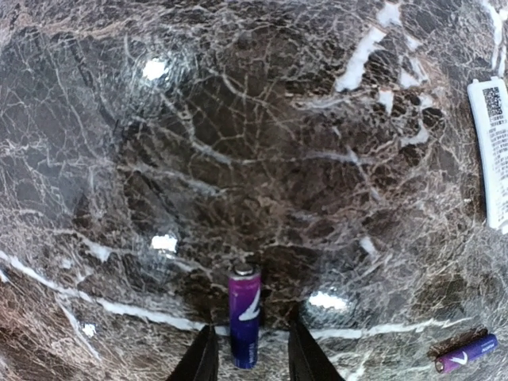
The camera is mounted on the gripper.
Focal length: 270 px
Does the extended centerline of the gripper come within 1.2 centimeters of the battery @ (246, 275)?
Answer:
No
